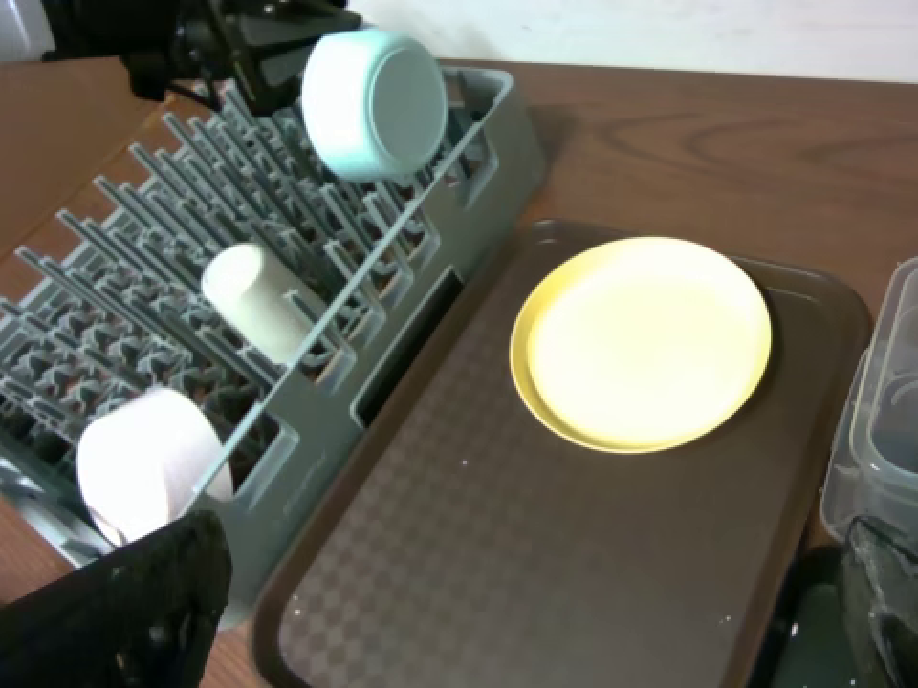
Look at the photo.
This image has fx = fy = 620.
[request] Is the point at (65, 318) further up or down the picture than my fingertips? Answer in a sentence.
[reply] In the picture, the point at (65, 318) appears further up.
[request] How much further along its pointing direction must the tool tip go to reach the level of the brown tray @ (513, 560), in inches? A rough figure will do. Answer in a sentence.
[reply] The approach depth from the fingertips to the brown tray @ (513, 560) is about 9 inches.
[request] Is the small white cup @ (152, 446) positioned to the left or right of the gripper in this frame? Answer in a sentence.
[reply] To grasp the small white cup @ (152, 446), the jaws have to slide left.
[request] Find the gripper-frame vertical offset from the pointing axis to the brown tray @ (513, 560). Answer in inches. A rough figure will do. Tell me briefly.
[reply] It's 9 inches down.
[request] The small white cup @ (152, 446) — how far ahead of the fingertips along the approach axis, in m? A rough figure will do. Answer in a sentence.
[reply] Measured along the approach axis, the fingertips are short of the small white cup @ (152, 446) by 0.26 metres.
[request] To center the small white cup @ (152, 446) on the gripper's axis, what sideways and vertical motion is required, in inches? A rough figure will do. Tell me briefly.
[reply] Go 10 inches to the left and 6 inches down.
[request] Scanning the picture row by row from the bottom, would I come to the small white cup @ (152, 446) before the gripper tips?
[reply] No.
